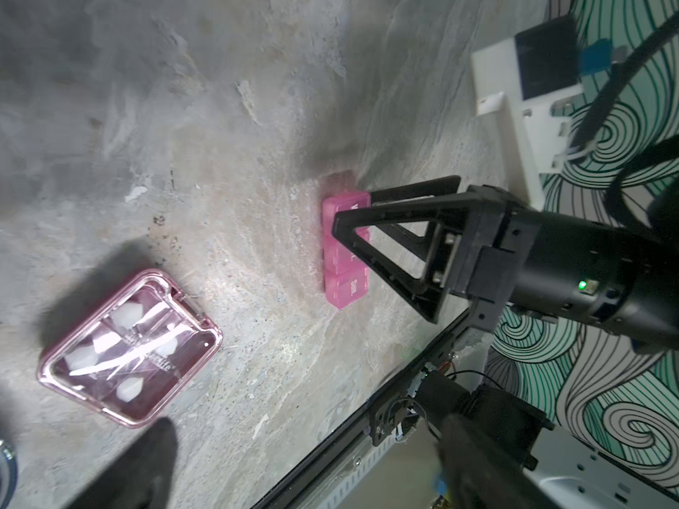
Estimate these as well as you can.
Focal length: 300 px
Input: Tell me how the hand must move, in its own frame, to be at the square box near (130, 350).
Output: Left 9.4 centimeters; down 2.6 centimeters; forward 5.9 centimeters.
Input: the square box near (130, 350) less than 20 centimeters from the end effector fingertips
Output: Yes.
